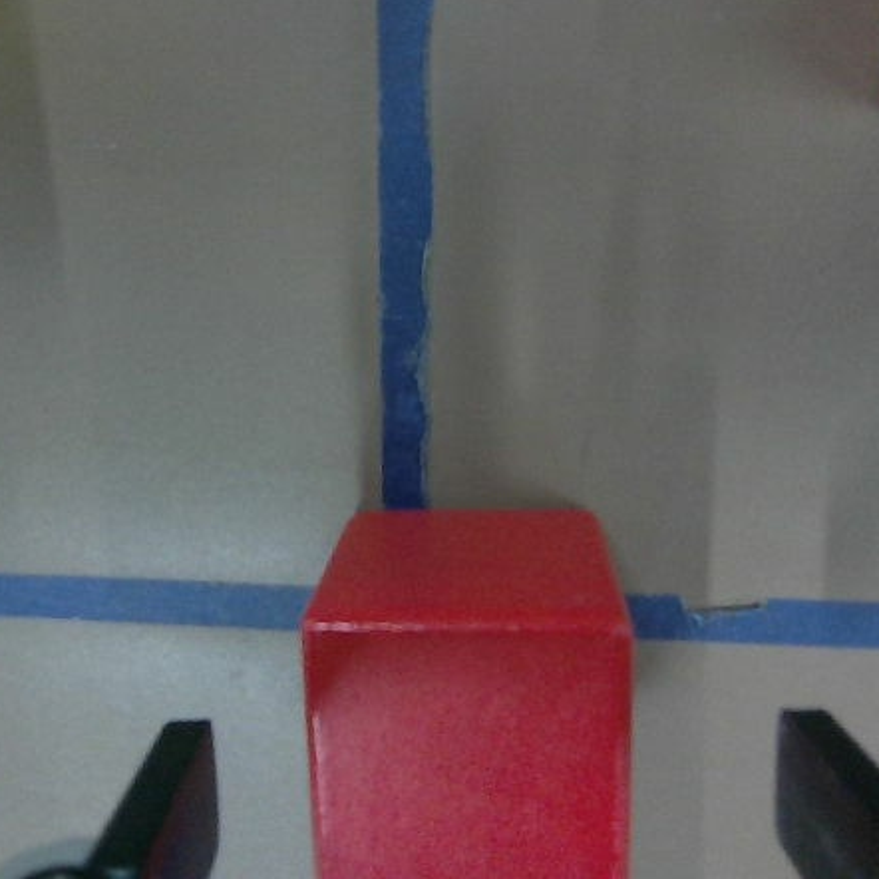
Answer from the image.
Find how much the red block located at (468, 689) is above or below the end effector axis, per the wrist camera.
Moving 1.8 cm up aligns it.
